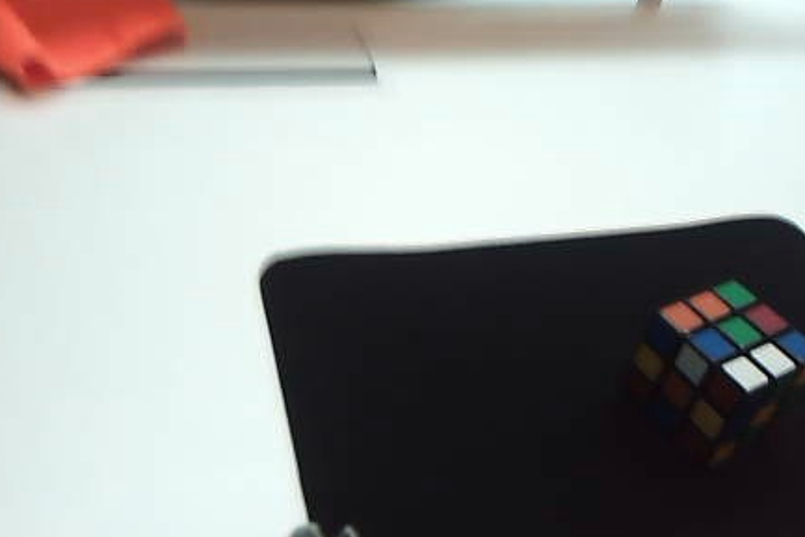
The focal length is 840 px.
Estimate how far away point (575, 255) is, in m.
0.52
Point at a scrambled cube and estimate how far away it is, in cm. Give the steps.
Location: (720, 363)
Opposite edges: (656, 424), (772, 308)
Size in pixels = √((772 − 656)² + (424 − 308)²) = 164 px
True size ≈ 7.9 cm
Distance from the camera = focal length × true size / size in pixels = 840 × 7.9 / 164 = 40.5 cm
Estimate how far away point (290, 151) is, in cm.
56.8
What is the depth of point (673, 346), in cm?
39.5
